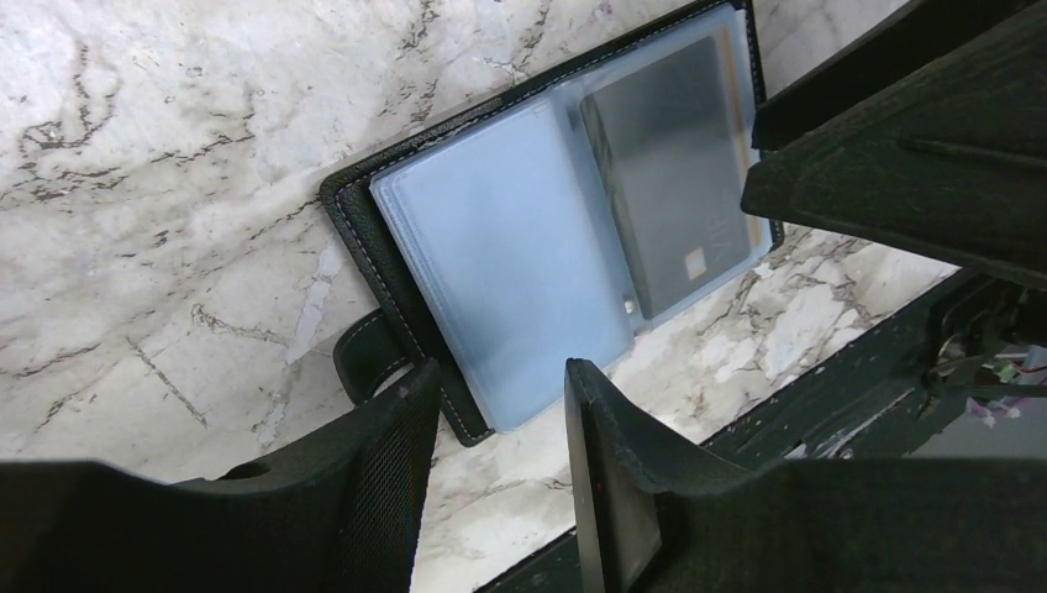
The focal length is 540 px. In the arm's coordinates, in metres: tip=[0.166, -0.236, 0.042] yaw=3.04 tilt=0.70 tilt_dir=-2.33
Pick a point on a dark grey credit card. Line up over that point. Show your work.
Dark grey credit card: pixel (656, 116)
Spot straight below the gripper: (475, 344)
Offset right in the picture ~ 0.067 m
Offset up in the picture ~ 0.066 m
Picture right, in the arm's axes = (cos(yaw), sin(yaw)) = (cos(3.04), sin(3.04)) = (-0.995, 0.101)
Picture up, in the arm's axes = (-sin(yaw), cos(yaw)) = (-0.101, -0.995)
Move = offset right * picture right + offset up * picture up = 0.067 * (-0.995, 0.101) + 0.066 * (-0.101, -0.995) = (-0.073, -0.059) m
Goal = tip + move = (0.166, -0.236) + (-0.073, -0.059) = (0.093, -0.295) m
Length of the move = sqrt((-0.073)**2 + (-0.059)**2) = 0.094 m
Lined up before the move (within 0.02 m)? 0.094 >= 0.02, so no
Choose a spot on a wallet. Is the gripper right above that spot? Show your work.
Wallet: pixel (543, 225)
Spot straight below the gripper: (475, 344)
Offset right in the picture ~ 0.027 m
Offset up in the picture ~ 0.034 m
Picture right, in the arm's axes = (cos(yaw), sin(yaw)) = (cos(3.04), sin(3.04)) = (-0.995, 0.101)
Picture up, in the arm's axes = (-sin(yaw), cos(yaw)) = (-0.101, -0.995)
Move = offset right * picture right + offset up * picture up = 0.027 * (-0.995, 0.101) + 0.034 * (-0.101, -0.995) = (-0.030, -0.031) m
Goal = tip + move = (0.166, -0.236) + (-0.030, -0.031) = (0.136, -0.267) m
Length of the move = sqrt((-0.030)**2 + (-0.031)**2) = 0.043 m
Lined up (within 0.02 m)? 0.043 >= 0.02, so no
